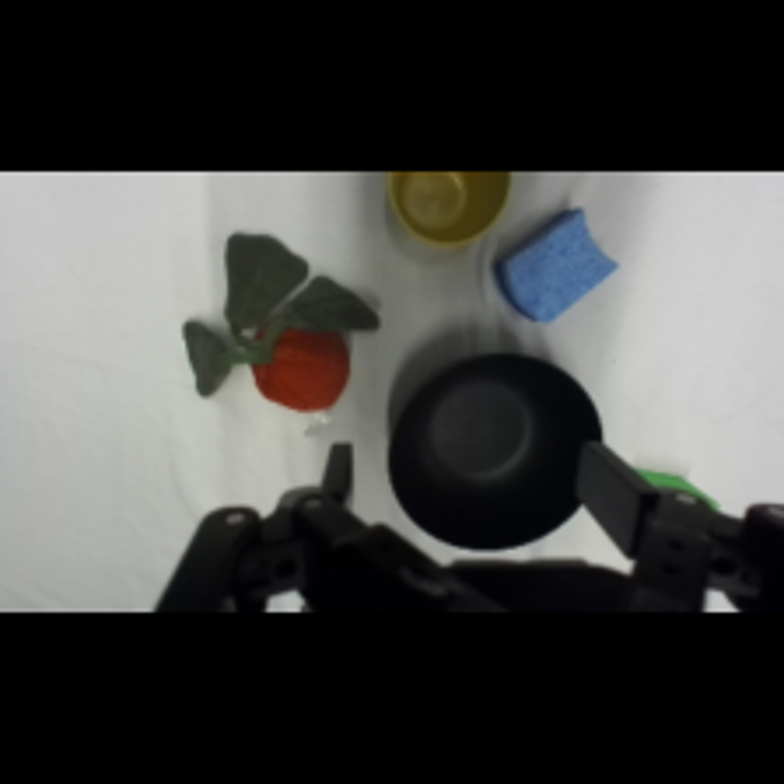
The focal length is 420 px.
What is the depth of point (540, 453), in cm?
39.5
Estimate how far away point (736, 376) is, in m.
0.398
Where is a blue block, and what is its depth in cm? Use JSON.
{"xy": [554, 271], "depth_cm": 32.7}
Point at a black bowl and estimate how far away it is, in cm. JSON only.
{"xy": [488, 456], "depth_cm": 41.0}
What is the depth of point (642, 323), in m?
0.382
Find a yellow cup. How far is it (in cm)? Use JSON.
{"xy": [442, 208], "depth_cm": 34.8}
